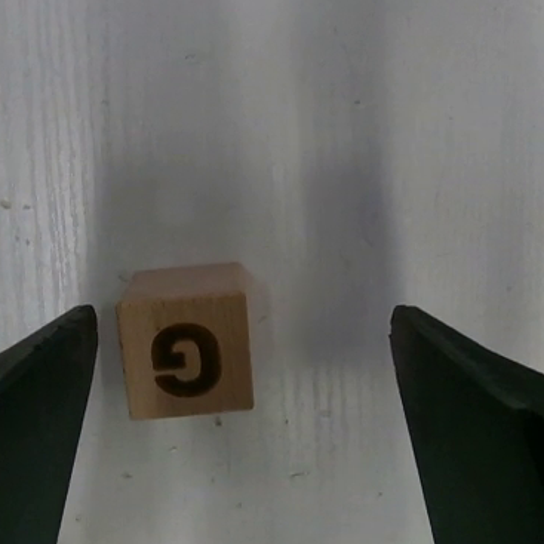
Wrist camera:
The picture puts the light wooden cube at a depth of 132 millimeters.
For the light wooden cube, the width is 29 millimeters.
